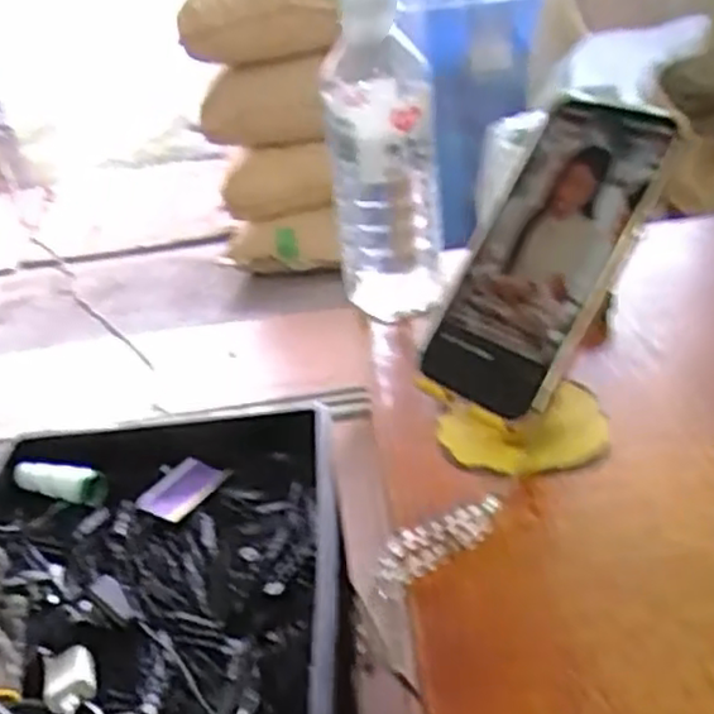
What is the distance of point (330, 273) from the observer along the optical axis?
201.2 centimetres

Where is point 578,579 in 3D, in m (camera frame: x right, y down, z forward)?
(0.097, 0.097, 0.364)

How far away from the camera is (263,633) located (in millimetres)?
790

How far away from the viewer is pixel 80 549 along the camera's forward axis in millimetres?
929

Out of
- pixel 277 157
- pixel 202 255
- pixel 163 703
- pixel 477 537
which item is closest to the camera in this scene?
pixel 477 537

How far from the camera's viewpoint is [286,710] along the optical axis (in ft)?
2.342

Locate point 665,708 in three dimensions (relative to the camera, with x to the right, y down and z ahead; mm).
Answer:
(115, 131, 309)

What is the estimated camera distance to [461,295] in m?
0.442

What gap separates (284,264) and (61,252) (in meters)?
0.973

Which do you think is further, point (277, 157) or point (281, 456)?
point (277, 157)

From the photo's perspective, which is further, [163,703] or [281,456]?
[281,456]

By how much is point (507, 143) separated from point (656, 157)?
17.4 centimetres

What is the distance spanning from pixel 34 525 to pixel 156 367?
3.120ft

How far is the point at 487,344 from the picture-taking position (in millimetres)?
424

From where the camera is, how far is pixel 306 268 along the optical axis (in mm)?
2044

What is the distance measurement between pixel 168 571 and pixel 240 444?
7.44 inches

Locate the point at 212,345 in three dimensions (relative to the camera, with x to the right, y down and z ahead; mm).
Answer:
(-321, -25, 1857)

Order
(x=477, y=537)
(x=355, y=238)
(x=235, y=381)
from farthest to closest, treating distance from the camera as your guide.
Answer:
(x=235, y=381)
(x=355, y=238)
(x=477, y=537)

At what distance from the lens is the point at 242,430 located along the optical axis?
1.028 m

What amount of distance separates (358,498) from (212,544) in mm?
631

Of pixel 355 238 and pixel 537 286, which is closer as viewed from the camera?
pixel 537 286

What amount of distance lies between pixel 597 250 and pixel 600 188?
0.106 ft

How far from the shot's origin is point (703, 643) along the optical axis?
0.331 m
